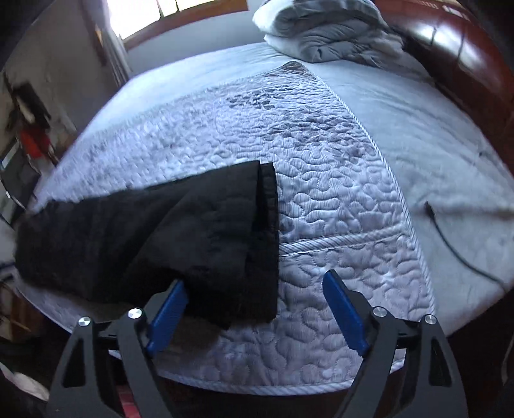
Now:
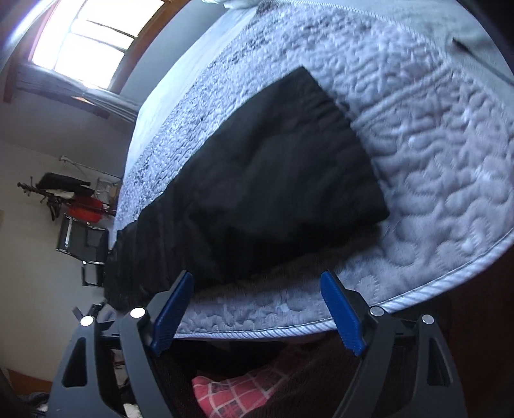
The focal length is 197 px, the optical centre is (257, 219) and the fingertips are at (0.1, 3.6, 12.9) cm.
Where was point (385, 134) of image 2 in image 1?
[306, 268]
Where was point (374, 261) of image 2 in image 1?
[253, 357]
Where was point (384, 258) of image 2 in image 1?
[260, 358]
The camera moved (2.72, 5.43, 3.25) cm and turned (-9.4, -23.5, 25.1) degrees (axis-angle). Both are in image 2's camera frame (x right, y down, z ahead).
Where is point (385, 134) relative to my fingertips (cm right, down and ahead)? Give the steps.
In image 1: (306, 268)
Lens distortion: too large to triangulate
Depth: about 13.6 cm
Right of the camera: about 11.3 cm
Down from the camera: about -7.5 cm
Offset = (right, down, depth) - fingertips = (11.3, -7.5, 13.6) - (0.1, 3.6, 12.9) = (11.2, -11.1, 0.7) cm
Between the fingers? no
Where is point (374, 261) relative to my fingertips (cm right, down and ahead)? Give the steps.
In image 1: (253, 357)
Lens distortion: too large to triangulate
Depth: about 12.5 cm
Right of the camera: about 8.7 cm
Down from the camera: about 3.1 cm
Offset = (right, down, depth) - fingertips = (8.7, 3.1, 12.5) - (0.1, 3.6, 12.9) = (8.6, -0.5, -0.4) cm
Between the fingers? no
